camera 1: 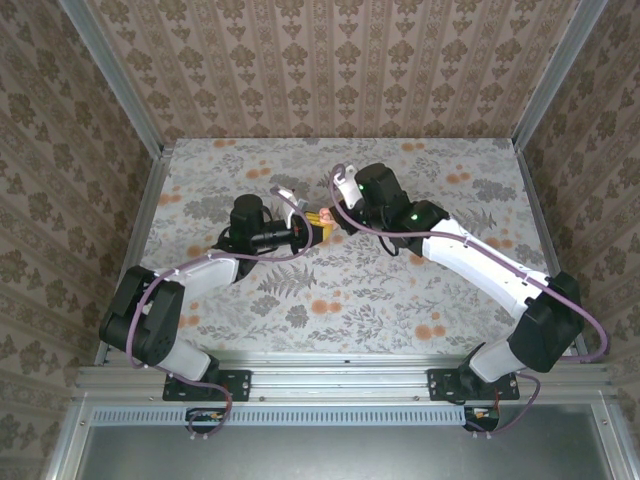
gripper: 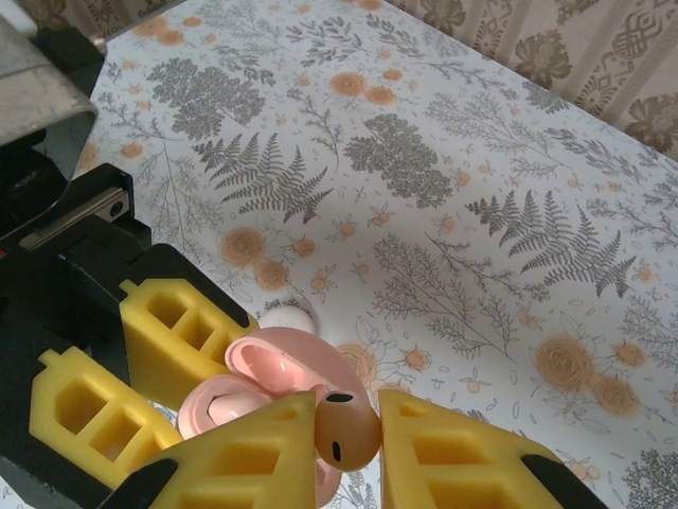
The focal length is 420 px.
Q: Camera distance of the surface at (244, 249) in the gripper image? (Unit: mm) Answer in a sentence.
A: Measured from the camera, the surface at (244, 249) in the gripper image is 380 millimetres away.
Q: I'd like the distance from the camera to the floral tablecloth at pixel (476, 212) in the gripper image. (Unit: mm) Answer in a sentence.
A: From where the picture was taken, the floral tablecloth at pixel (476, 212) in the gripper image is about 400 millimetres away.
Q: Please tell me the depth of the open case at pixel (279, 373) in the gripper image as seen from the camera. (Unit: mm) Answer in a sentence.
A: Seen from the camera, the open case at pixel (279, 373) in the gripper image lies at a depth of 116 millimetres.
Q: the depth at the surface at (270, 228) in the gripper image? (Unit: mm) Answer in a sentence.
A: The camera is separated from the surface at (270, 228) in the gripper image by 391 millimetres.
